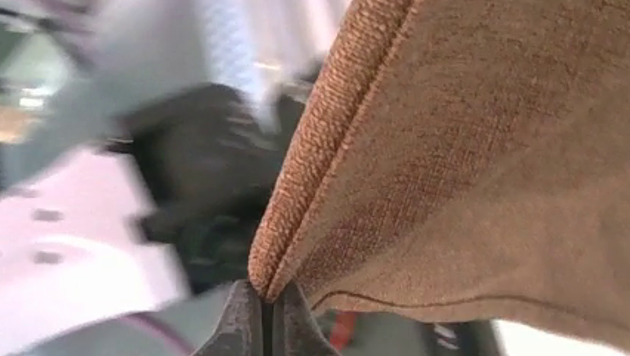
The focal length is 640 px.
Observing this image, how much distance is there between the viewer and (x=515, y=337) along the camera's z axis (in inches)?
12.08

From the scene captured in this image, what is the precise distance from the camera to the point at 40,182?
25.6 centimetres

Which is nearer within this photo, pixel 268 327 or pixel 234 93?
pixel 268 327

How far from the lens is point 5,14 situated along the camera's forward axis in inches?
22.21

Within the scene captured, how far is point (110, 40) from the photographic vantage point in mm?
568

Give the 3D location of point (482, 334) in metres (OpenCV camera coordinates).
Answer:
(0.084, 0.079, 0.320)

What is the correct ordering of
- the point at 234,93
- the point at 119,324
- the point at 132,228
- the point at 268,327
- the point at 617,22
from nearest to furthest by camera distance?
the point at 268,327
the point at 617,22
the point at 132,228
the point at 234,93
the point at 119,324

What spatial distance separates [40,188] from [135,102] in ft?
0.96

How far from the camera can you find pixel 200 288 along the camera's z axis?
0.886 feet

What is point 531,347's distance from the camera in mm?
302

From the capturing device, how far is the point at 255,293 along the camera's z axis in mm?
133

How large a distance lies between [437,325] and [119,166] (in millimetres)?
179

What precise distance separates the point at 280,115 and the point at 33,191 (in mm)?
193

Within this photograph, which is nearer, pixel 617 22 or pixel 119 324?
pixel 617 22

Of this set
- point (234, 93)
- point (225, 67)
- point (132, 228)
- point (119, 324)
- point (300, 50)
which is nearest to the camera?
point (132, 228)

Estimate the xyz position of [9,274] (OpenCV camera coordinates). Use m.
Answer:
(-0.116, 0.036, 0.232)

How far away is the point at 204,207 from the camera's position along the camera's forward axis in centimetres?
24.9

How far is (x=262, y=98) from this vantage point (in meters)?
0.43

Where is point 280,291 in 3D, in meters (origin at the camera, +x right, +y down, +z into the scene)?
(-0.007, 0.024, 0.130)

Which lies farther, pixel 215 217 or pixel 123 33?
pixel 123 33

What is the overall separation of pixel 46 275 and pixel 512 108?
0.18 metres

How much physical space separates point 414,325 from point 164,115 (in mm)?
167
